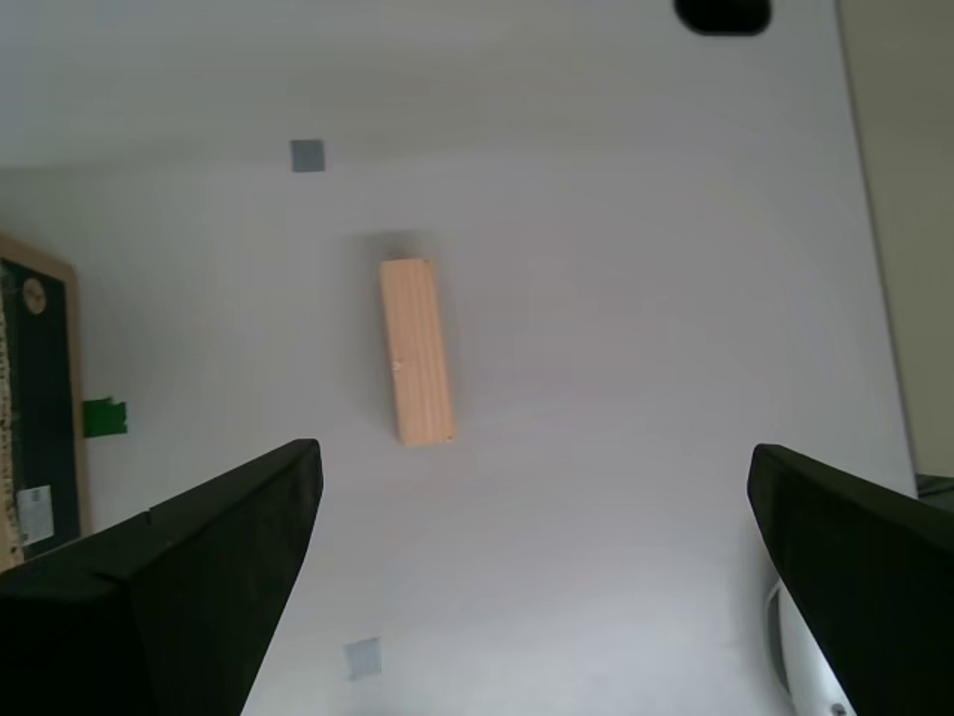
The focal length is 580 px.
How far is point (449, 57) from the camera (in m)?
0.465
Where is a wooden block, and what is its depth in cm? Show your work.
Location: (409, 287)
Opposite edges: (406, 260), (429, 444)
Apparent span = √((429 − 406)² + (444 − 260)²) = 185 px
True span ≈ 12.3 cm
Distance = focal length × true span ÷ apparent span = 580 × 12.3 ÷ 185 = 38.6 cm
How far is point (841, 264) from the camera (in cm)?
52.2
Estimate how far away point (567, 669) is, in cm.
45.3
